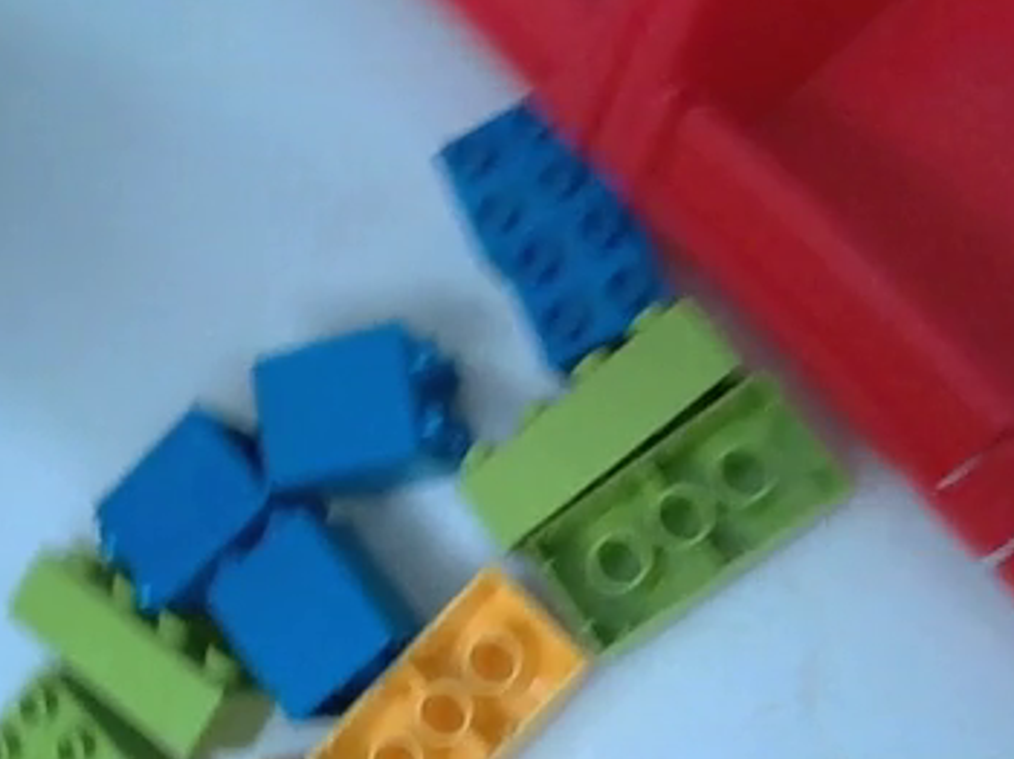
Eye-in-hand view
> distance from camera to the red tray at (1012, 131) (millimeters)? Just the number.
251
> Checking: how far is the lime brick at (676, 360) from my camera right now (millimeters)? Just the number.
239
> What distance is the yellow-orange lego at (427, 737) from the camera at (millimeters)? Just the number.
257
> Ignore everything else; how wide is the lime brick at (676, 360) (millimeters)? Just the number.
20
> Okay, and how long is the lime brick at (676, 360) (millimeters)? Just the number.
63
